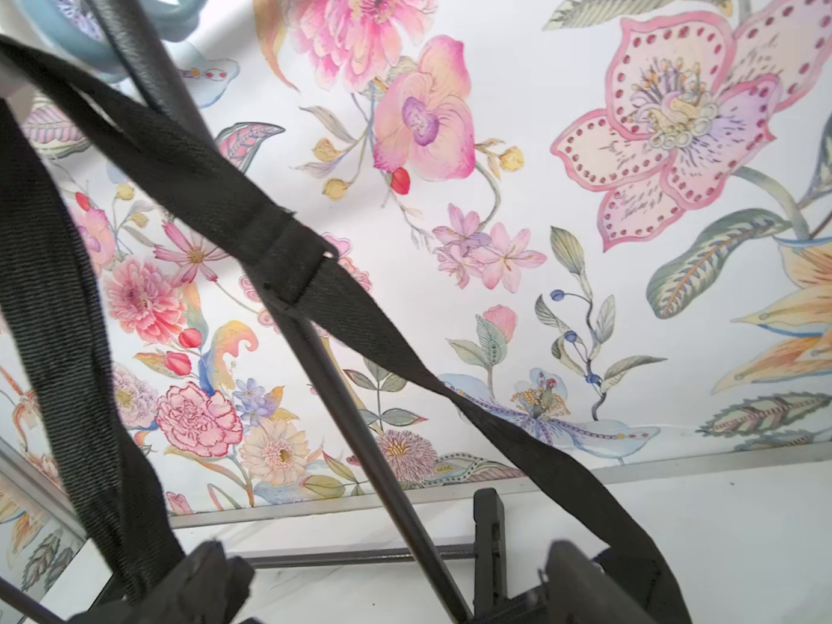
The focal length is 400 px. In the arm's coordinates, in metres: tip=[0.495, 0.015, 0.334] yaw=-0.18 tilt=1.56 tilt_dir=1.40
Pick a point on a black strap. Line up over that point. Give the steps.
Black strap: pixel (165, 159)
Spot straight below the gripper: below the picture
Offset right in the picture ~ -0.038 m
Offset up in the picture ~ 0.084 m
Picture right, in the arm's axes = (cos(yaw), sin(yaw)) = (cos(-0.18), sin(-0.18)) = (0.984, -0.179)
Picture up, in the arm's axes = (-sin(yaw), cos(yaw)) = (0.179, 0.984)
Move = offset right * picture right + offset up * picture up = -0.038 * (0.984, -0.179) + 0.084 * (0.179, 0.984) = (-0.022, 0.089) m
Goal = tip + move = (0.495, 0.015) + (-0.022, 0.089) = (0.473, 0.104) m
Length of the move = sqrt((-0.022)**2 + 0.089**2) = 0.092 m
Already lined up (within 0.02 m)? 0.092 >= 0.02, so no
